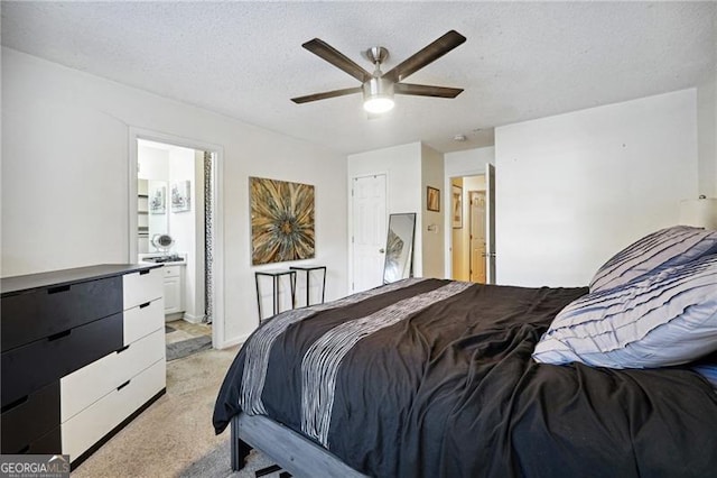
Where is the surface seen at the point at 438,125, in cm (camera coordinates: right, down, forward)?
(94, -134, 375)

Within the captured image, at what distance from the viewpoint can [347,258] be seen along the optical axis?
5133mm

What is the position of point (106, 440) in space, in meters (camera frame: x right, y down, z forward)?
(-1.47, 1.17, 1.86)

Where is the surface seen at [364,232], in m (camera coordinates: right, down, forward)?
(0.10, -0.10, 4.99)

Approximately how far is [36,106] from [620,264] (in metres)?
3.75

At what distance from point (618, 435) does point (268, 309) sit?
143 inches

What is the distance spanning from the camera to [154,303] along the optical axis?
2.35m

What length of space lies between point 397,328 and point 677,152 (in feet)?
10.7

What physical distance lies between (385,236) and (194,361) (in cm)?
291

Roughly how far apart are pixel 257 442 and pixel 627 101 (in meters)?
4.10

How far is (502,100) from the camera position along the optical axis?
9.92ft

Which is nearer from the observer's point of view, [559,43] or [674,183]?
[559,43]

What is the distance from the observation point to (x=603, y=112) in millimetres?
3174

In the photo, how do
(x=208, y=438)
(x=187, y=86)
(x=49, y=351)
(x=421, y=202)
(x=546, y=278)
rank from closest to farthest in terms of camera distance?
(x=49, y=351), (x=208, y=438), (x=187, y=86), (x=546, y=278), (x=421, y=202)

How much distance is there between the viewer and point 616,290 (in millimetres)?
1198

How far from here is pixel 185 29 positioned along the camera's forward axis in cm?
192

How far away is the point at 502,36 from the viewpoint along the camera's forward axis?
202 cm

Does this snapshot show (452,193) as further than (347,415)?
Yes

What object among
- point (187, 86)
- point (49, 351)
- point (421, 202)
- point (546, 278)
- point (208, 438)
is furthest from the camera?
point (421, 202)

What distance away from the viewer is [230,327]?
3.51 meters

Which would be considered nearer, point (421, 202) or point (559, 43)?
point (559, 43)

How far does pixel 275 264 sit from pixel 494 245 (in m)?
2.71

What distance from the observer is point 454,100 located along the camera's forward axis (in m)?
3.04
